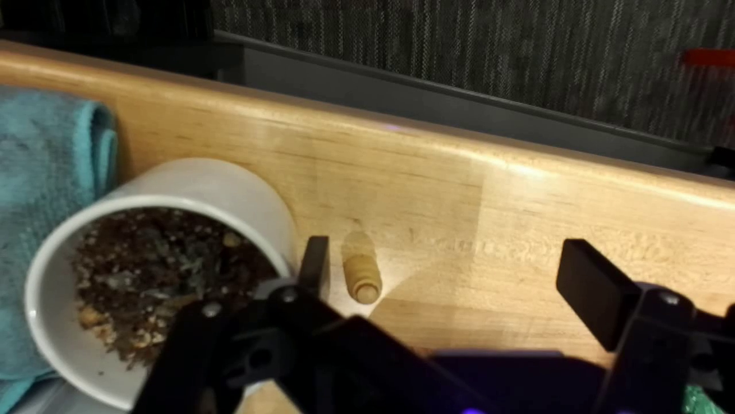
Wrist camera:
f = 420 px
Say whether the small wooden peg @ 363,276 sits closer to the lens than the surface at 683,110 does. yes
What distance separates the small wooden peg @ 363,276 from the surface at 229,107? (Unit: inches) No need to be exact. 3
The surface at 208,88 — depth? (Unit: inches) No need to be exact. 6
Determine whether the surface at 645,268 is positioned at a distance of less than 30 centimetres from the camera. yes
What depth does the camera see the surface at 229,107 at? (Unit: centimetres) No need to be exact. 16
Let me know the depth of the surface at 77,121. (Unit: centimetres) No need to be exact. 15
